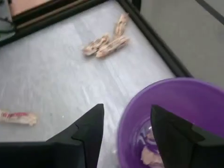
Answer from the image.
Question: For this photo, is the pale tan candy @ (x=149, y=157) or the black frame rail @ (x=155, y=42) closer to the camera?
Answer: The pale tan candy

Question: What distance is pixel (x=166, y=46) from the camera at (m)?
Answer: 0.322 metres

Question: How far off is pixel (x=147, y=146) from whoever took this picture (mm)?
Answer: 258 millimetres

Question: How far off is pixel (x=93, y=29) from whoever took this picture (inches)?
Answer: 15.2 inches

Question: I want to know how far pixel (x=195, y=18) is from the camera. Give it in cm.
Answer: 145.4 centimetres

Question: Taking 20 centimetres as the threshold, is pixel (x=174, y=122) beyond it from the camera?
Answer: No

